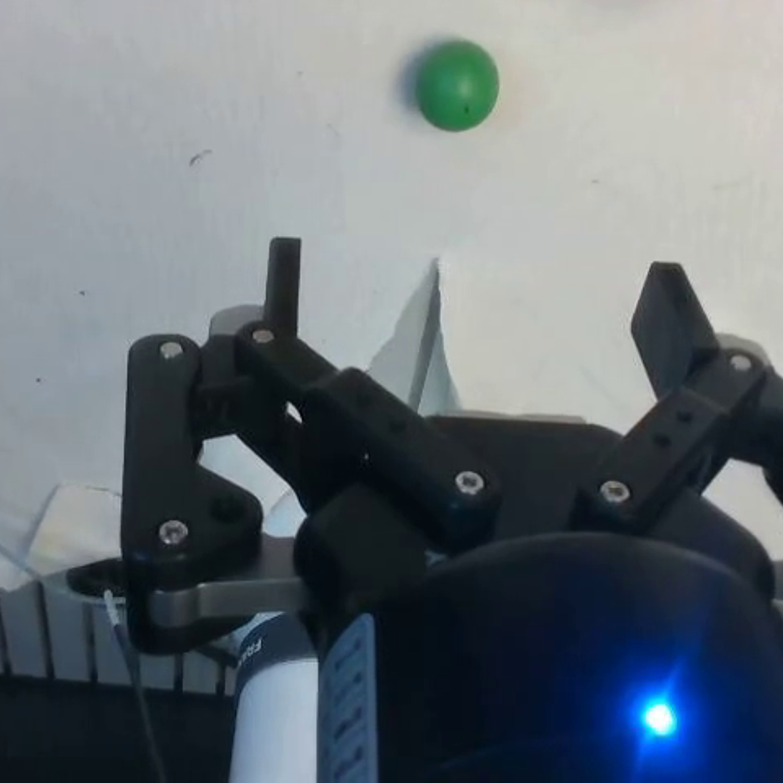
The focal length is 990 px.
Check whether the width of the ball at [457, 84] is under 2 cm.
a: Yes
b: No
b

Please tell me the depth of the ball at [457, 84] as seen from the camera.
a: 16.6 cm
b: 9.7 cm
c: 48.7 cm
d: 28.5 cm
c

